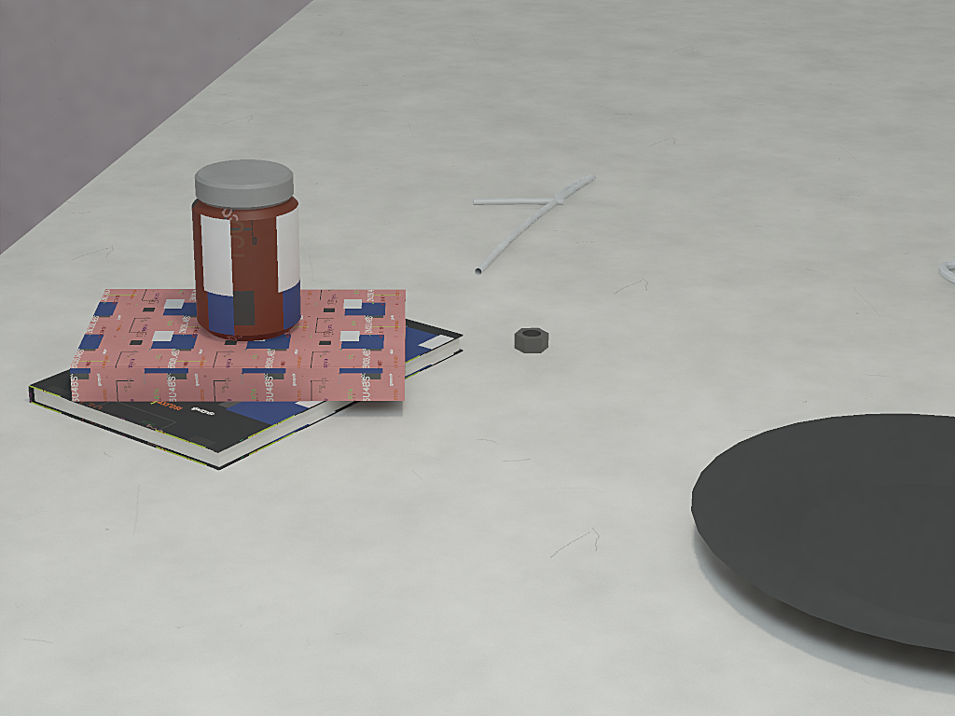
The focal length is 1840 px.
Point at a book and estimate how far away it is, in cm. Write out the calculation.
Location: (209, 366)
Edge pixels: (80, 344), (405, 344)
Apparent size = 405 - 80 = 325 px
True size ≈ 19.2 cm
Distance = focal length · true size / apparent size = 1840 · 19.2 / 325 = 108.7 cm
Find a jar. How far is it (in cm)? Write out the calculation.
Location: (246, 250)
Edge pixels: (244, 159), (248, 340)
Apparent size = √((248 - 244)² + (340 - 159)²) = 181 px
True size ≈ 10.9 cm
Distance = focal length · true size / apparent size = 1840 · 10.9 / 181 = 110.8 cm
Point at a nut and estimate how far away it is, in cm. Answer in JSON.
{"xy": [531, 340], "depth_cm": 117.2}
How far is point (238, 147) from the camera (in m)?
1.623
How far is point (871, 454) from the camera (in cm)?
101.2
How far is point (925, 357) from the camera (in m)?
1.178
